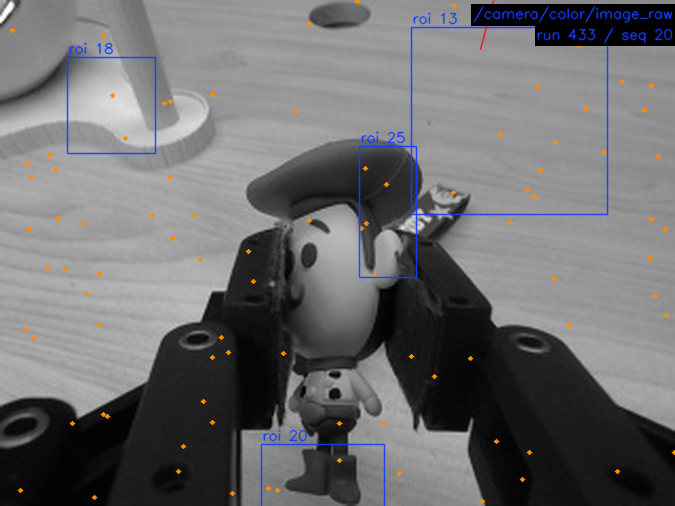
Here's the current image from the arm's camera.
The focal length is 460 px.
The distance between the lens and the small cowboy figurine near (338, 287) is 9 centimeters.
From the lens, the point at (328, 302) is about 9 centimeters away.
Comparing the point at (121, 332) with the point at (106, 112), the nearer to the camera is the point at (121, 332).
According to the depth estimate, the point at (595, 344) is 19 centimeters from the camera.
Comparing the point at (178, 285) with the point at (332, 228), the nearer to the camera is the point at (332, 228).
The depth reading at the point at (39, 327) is 19 centimeters.
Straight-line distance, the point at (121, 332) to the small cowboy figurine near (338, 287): 14 centimeters.
